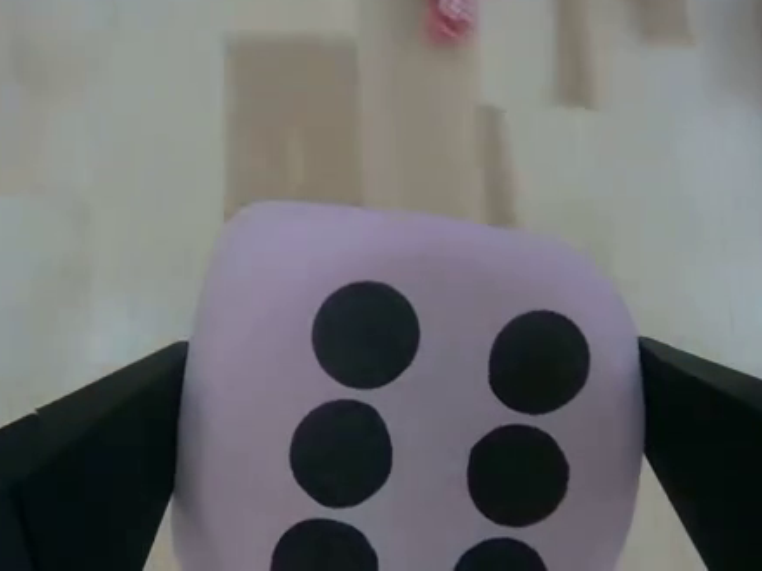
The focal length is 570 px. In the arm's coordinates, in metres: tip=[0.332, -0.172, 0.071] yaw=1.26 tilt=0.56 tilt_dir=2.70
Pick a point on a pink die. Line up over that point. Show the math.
Pink die: at (410, 424)
Going straight down, the gripper lands at: (418, 362)
Gap right in the picture ≈ -0.005 m
Gap up in the picture ≈ -0.010 m
Picture right, in the arm's axes = (cos(yaw), sin(yaw)) = (cos(1.26), sin(1.26)) = (0.306, 0.952)
Picture up, in the arm's axes = (-sin(yaw), cos(yaw)) = (-0.952, 0.306)
Move = gap right × picture right + gap up × picture up = -0.005 × (0.306, 0.952) + (-0.010) × (-0.952, 0.306) = (0.008, -0.008) m
Goal = tip + move = (0.332, -0.172) + (0.008, -0.008) = (0.340, -0.180) m
Length of the move = √(0.008² + (-0.008)²) = 0.011 m
Lined up before moving (within 0.02 m)? 0.011 < 0.02, so yes
